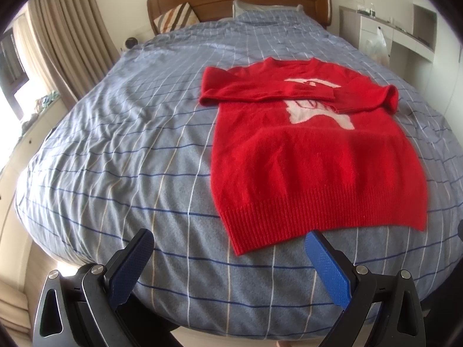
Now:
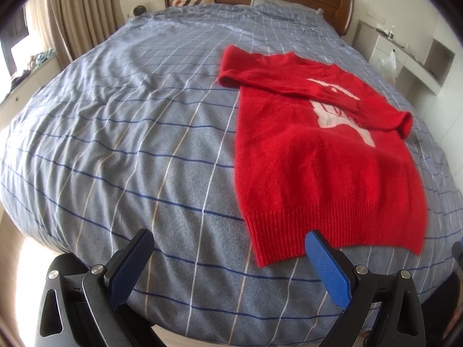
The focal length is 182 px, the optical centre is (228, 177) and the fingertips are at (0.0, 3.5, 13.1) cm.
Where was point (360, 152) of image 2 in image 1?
[331, 139]
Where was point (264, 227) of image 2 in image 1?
[237, 220]
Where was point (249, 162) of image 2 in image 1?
[221, 168]
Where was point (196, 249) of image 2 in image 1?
[186, 245]
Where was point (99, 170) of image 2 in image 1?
[110, 193]
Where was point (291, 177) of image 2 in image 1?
[257, 175]
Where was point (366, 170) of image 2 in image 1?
[339, 155]
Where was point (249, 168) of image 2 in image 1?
[221, 173]
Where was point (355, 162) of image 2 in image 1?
[326, 149]
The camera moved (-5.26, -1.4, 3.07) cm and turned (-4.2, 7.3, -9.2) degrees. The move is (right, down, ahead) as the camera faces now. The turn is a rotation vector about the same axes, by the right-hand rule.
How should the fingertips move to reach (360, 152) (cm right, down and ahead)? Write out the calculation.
In image 1: (331, 139)
Lens distortion: too large to triangulate
Estimated depth ≈ 17.9 cm
Right of the camera ≈ 16.2 cm
Down from the camera ≈ -3.0 cm
From the fingertips = (right, down, depth) - fingertips = (16.2, -3.0, 17.9) - (0.0, 3.5, 13.1) = (16.2, -6.5, 4.8) cm
If I closed now, would that point be between the fingertips? no
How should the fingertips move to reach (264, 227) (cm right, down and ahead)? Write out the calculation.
In image 1: (237, 220)
Lens distortion: small
With the camera's turn undone = (237, 220) rotated by (4.2, -7.3, 9.2) degrees = (208, 205)
Disparity in x = 208 - 264 = -56 px
Pixels from centre = 208 - 228 = -20 px
Depth = (focal length · move right - pixels from centre · move ahead) / disparity = (182 · (-5.26) - (-20) · 3.07) / (-56) = (-957.32 - (-61.4)) / (-56) = -895.92 / (-56) = 16.0 cm
Right of the camera ≈ 3.4 cm
Down from the camera ≈ 4.6 cm
From the fingertips = (right, down, depth) - fingertips = (3.4, 4.6, 16.0) - (0.0, 3.5, 13.1) = (3.4, 1.1, 2.9) cm
If I closed now, would that point be between the fingertips? no
